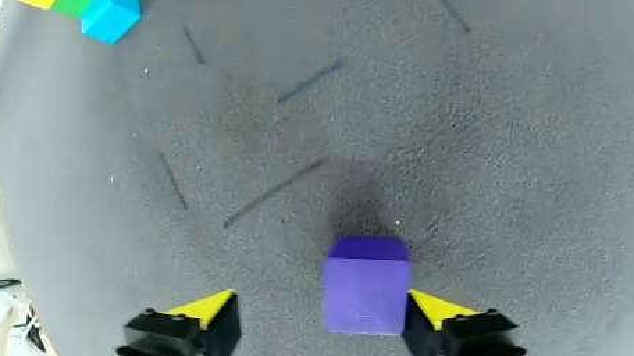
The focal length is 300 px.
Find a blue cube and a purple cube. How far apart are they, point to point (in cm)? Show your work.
Blue cube: at (114, 11), depth ≈ 11.4 cm
Purple cube: at (367, 276), depth ≈ 9.5 cm
Difference across the image ≈ 19.6 cm
Depth difference = 11.4 - 9.5 = 1.9 cm
Distance = √(difference across the image² + depth difference²) = √(19.6² + 1.9²) = 19.7 cm
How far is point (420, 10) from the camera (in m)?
0.111
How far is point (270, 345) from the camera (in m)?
0.140
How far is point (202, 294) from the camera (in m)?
0.144
